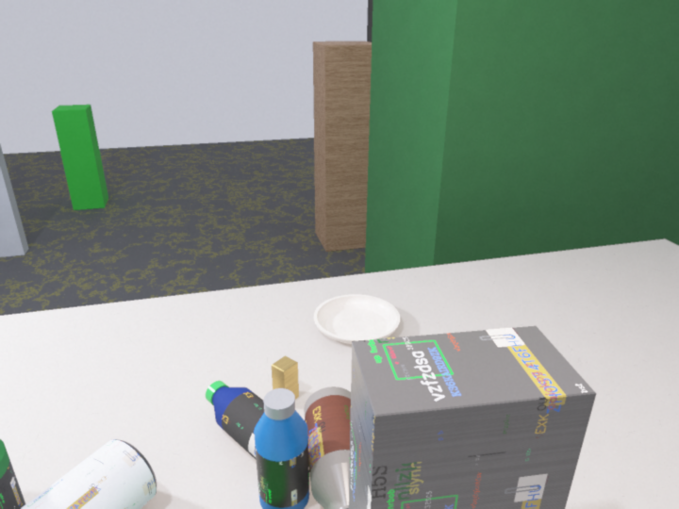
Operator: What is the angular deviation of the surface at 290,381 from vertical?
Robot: 0 deg
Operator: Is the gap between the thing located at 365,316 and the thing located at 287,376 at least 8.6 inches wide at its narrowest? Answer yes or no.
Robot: no
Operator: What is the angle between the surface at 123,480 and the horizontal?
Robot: 46 deg
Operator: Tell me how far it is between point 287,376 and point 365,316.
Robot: 9.7 inches
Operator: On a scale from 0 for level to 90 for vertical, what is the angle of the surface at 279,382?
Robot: 90 deg
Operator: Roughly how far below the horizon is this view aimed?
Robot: 25 deg
